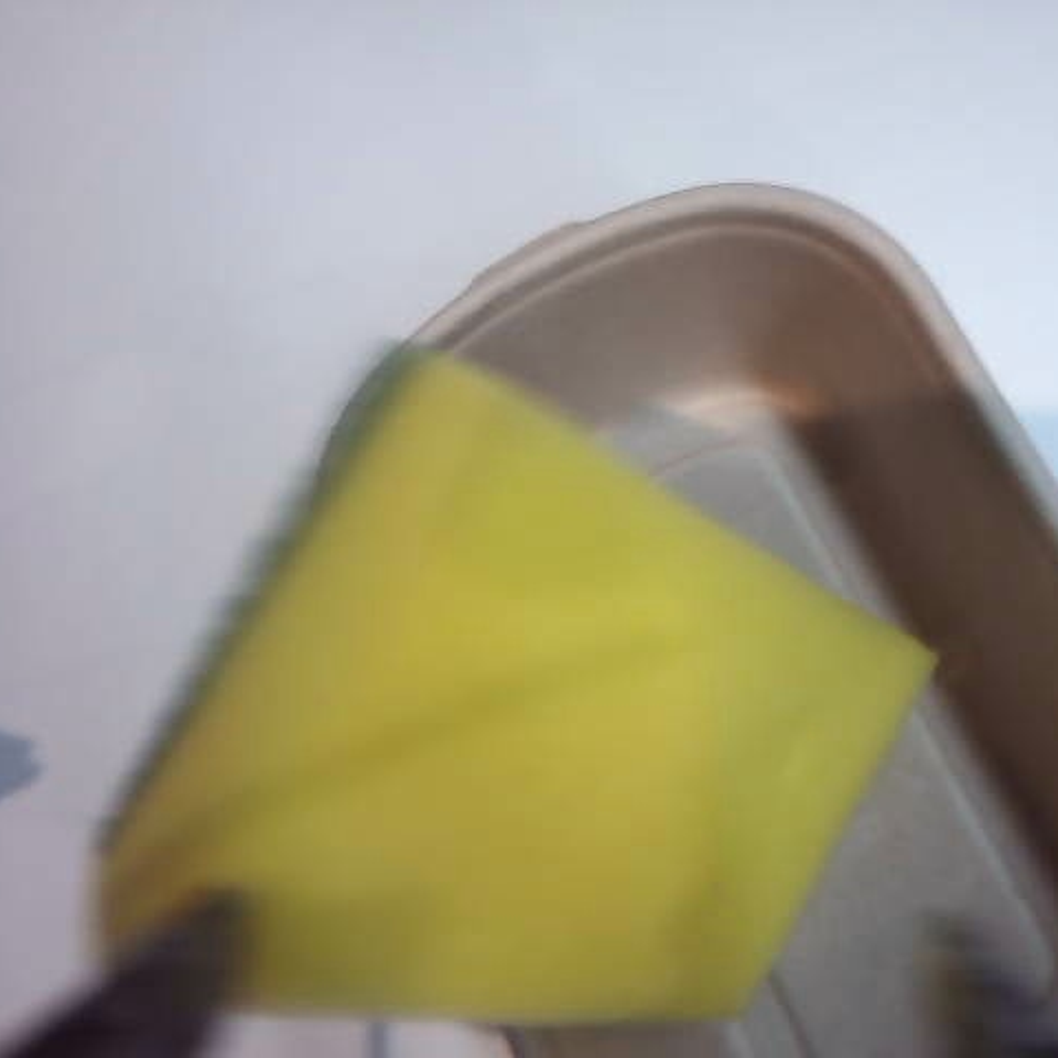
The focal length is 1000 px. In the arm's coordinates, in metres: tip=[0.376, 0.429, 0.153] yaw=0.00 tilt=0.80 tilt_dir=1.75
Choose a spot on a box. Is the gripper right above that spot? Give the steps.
Box: at (1019, 640)
Going straight down, the gripper lands at: (735, 840)
Error right in the image ≈ 0.052 m
Error up in the image ≈ 0.037 m
Image right, in the arm's axes = (cos(yaw), sin(yaw)) = (cos(0.00), sin(0.00)) = (1.000, 0.000)
Image up, in the arm's axes = (-sin(yaw), cos(yaw)) = (0.000, 1.000)
Move = error right × image right + error up × image up = 0.052 × (1.000, 0.000) + 0.037 × (0.000, 1.000) = (0.052, 0.037) m
New position = tip + move = (0.376, 0.429) + (0.052, 0.037) = (0.428, 0.466) m
Distance to move = √(0.052² + 0.037²) = 0.064 m
Lined up (within 0.02 m)? 0.064 ≥ 0.02, so no
